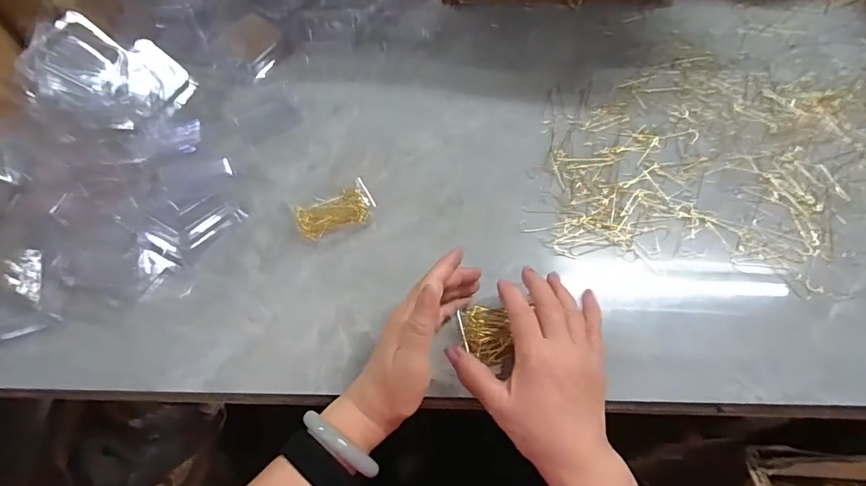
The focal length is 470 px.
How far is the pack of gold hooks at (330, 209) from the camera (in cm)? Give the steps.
Opposite edges: (299, 231), (371, 195)
True size ~ 8.1 cm
Size in pixels = sqrt((371 - 299)**2 + (231 - 195)**2) = 80 px
Depth = focal length * true size / size in pixels = 470 * 8.1 / 80 = 47.6 cm
